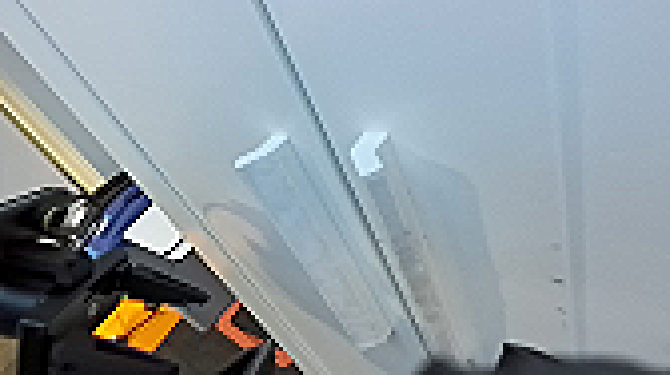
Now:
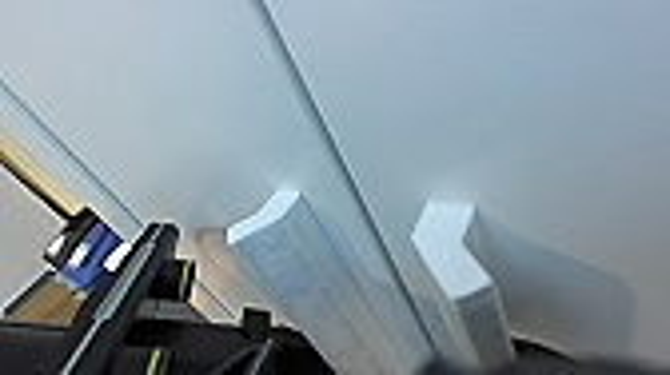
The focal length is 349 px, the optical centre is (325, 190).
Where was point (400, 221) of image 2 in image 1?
[348, 149]
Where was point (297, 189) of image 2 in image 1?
[284, 131]
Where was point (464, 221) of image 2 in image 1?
[378, 141]
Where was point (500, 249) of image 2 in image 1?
[403, 162]
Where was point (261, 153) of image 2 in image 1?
[261, 106]
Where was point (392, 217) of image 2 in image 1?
[343, 147]
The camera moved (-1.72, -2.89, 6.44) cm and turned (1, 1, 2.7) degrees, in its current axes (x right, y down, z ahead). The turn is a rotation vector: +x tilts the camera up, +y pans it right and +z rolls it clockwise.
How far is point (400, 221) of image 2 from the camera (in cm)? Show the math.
Same point in image 1: (348, 149)
Lens distortion: small
Corrected for the turn = (348, 149) rotated by (-1, -1, -2.7) degrees = (340, 154)
Parallax in y = 154 − 221 = -67 px
Pixels from centre = 154 − 190 = -36 px
Depth = (focal length × move down − pixels from centre × move ahead) ÷ parallax = (349 × (-2.89) − (-36) × 6.44) ÷ (-67) = (-1008.61 − (-231.84)) ÷ (-67) = -776.77 ÷ (-67) = 11.6 cm
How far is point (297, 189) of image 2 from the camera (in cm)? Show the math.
Same point in image 1: (284, 131)
Lens distortion: small
Corrected for the turn = (284, 131) rotated by (-1, -1, -2.7) degrees = (275, 139)
Parallax in y = 139 − 189 = -50 px
Pixels from centre = 139 − 190 = -51 px
Depth = (focal length × move down − pixels from centre × move ahead) ÷ parallax = (349 × (-2.89) − (-51) × 6.44) ÷ (-50) = (-1008.61 − (-328.44)) ÷ (-50) = -680.17 ÷ (-50) = 13.6 cm
